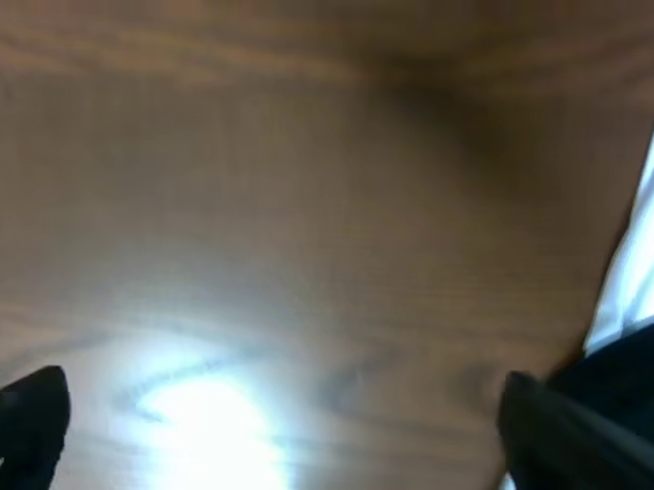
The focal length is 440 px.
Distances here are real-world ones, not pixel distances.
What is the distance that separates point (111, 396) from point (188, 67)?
23.2 centimetres

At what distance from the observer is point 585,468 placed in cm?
7.4

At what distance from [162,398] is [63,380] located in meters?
0.226

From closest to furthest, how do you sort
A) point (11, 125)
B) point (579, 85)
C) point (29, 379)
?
1. point (29, 379)
2. point (11, 125)
3. point (579, 85)

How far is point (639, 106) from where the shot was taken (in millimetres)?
314

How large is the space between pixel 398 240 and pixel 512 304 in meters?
0.089

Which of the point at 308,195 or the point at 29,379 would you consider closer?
the point at 29,379

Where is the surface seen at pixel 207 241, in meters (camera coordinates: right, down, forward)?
(-0.081, -0.002, 0.294)

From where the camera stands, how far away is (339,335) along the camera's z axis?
0.996ft

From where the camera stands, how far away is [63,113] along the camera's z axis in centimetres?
28.2

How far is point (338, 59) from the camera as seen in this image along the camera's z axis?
296mm

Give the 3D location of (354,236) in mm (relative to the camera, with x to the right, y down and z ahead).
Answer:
(18, -6, 302)

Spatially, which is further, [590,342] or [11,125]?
[590,342]

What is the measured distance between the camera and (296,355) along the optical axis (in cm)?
30.2

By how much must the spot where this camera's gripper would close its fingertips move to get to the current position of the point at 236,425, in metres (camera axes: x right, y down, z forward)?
(-0.053, 0.090, 0.206)

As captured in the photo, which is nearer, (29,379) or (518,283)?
(29,379)

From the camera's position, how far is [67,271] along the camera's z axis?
287mm

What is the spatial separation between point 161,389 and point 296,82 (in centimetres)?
22.9

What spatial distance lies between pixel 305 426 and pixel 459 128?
22.8 cm

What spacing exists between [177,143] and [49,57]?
10.5cm

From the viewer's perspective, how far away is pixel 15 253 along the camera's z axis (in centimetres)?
28.3

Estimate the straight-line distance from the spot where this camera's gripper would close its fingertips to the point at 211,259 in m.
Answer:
0.213

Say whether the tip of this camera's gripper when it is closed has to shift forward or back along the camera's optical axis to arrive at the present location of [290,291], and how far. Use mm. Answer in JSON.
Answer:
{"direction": "forward", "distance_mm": 205}

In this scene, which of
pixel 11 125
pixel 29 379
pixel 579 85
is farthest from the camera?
pixel 579 85

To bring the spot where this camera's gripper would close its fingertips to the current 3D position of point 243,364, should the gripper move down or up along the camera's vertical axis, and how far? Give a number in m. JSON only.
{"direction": "down", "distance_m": 0.047}

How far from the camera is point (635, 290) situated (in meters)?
0.309

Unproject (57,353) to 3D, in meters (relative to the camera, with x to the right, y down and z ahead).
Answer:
(-0.186, 0.075, 0.288)
